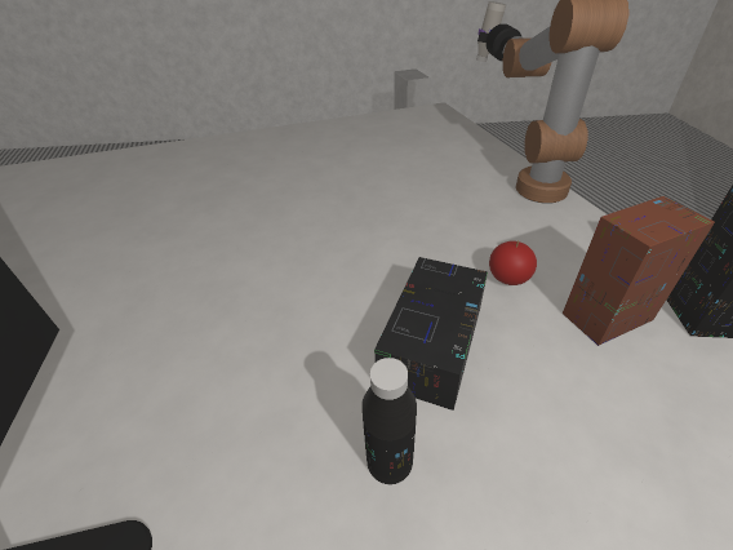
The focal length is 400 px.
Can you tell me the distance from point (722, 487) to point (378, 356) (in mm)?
355

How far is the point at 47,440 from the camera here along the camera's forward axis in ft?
1.484

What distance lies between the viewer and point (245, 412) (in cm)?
46.6

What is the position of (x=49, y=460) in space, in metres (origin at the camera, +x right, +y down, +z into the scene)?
(-0.334, 0.196, 0.436)

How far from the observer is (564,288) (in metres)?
0.592

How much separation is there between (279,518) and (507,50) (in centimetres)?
96.7

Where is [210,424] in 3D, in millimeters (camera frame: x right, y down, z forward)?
(-174, 167, 457)

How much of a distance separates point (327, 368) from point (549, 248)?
0.425m

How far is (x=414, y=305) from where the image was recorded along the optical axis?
1.583ft

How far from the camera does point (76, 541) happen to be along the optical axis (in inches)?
14.50

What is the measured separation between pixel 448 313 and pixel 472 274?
0.261ft

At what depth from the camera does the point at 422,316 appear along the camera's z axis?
468 mm

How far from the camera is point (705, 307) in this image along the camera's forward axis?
0.488 m

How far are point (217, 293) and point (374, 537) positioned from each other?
1.322 ft

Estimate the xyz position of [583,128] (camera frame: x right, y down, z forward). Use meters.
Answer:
(0.391, -0.262, 0.698)

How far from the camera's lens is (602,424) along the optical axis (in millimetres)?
433

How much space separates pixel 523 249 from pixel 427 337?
227 millimetres

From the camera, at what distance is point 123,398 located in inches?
19.21
